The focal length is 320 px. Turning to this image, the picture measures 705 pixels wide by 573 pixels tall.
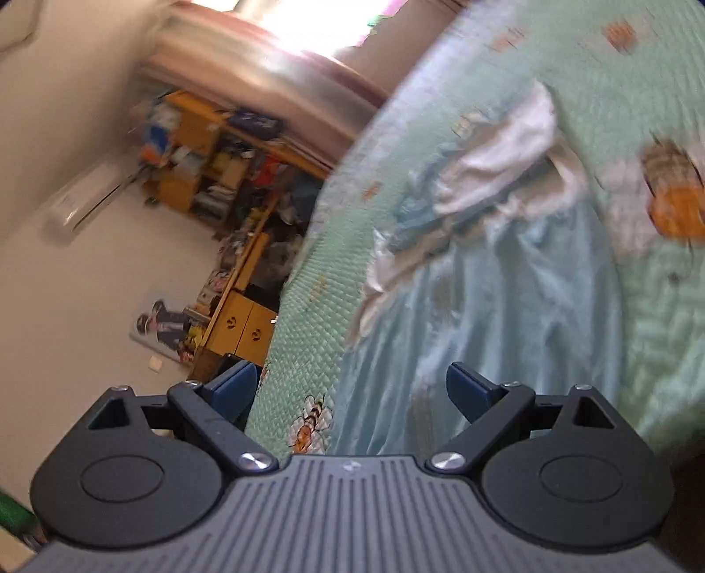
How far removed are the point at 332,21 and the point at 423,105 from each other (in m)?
1.906

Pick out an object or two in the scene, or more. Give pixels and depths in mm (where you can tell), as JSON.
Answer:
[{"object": "cabinet", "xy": [242, 326], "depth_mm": 1747}, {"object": "bedspread", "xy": [617, 79]}]

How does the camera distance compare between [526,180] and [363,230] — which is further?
[363,230]

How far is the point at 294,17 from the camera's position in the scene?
1.968 meters

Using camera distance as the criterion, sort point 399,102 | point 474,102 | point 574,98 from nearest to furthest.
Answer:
point 574,98, point 474,102, point 399,102

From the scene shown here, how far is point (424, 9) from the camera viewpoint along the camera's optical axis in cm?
163.6

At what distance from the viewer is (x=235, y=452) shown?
2.37 inches

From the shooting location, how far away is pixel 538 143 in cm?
29.7

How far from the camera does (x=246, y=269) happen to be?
1975 mm

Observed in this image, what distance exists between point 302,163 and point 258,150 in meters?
0.352

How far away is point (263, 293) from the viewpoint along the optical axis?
212.7 centimetres

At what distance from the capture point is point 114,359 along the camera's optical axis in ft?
5.396

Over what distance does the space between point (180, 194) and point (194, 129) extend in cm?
61.0

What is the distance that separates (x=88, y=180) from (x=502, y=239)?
301.3 centimetres

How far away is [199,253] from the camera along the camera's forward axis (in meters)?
2.461

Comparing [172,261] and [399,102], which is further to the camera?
[172,261]

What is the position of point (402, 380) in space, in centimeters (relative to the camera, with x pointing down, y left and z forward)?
(11.4, -6.1, 39.5)

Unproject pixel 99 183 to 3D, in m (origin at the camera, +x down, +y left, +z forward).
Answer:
(-0.876, 2.119, 2.032)
